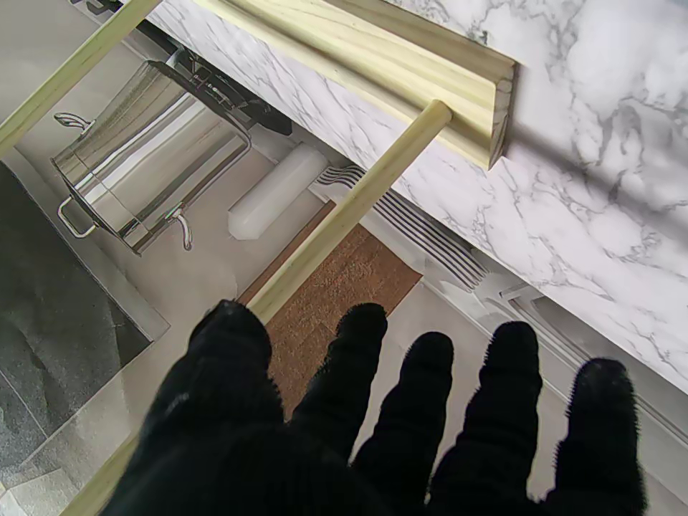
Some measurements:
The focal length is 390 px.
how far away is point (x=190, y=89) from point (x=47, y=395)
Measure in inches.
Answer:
19.4
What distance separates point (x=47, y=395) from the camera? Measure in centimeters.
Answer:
51.8
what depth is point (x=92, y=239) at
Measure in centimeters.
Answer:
58.7
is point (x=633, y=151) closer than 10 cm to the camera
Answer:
nope
